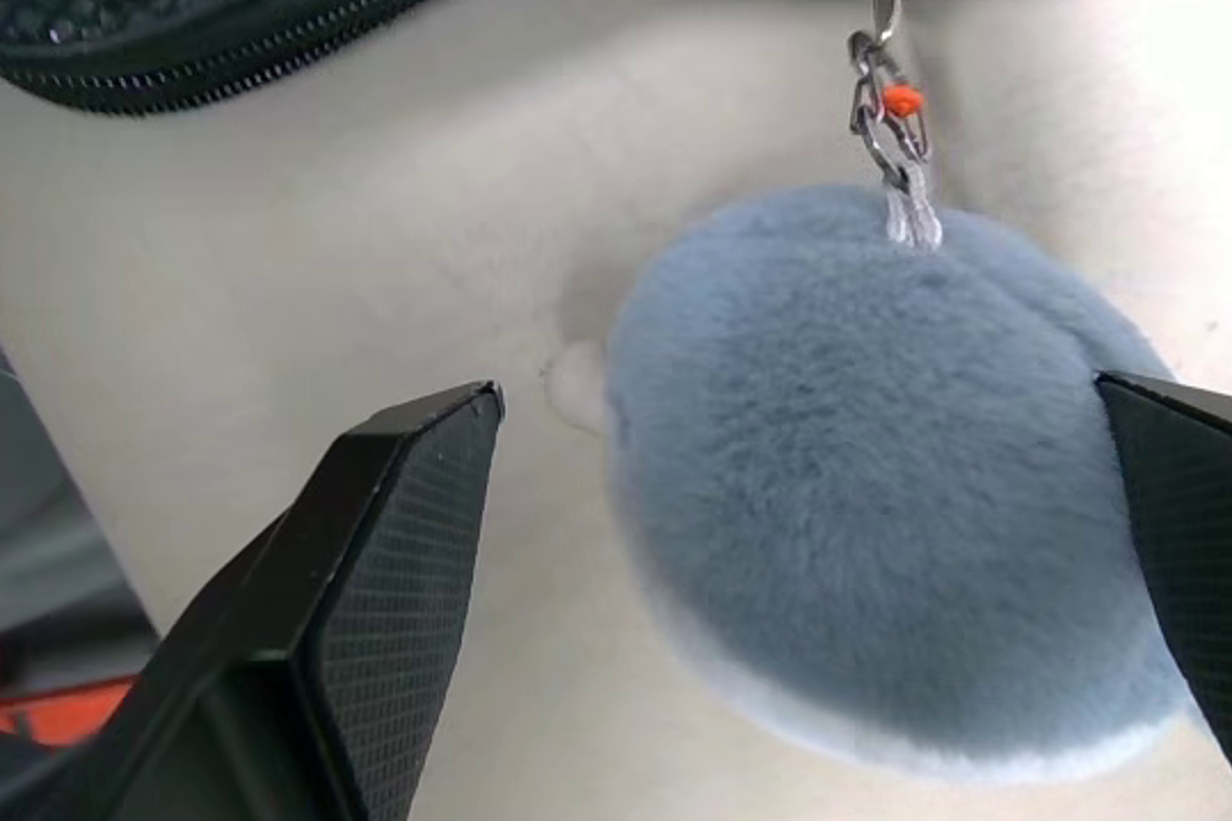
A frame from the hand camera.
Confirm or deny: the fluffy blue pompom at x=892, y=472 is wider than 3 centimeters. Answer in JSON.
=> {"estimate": true}
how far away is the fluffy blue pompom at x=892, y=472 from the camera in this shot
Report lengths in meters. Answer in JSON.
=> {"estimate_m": 0.09}
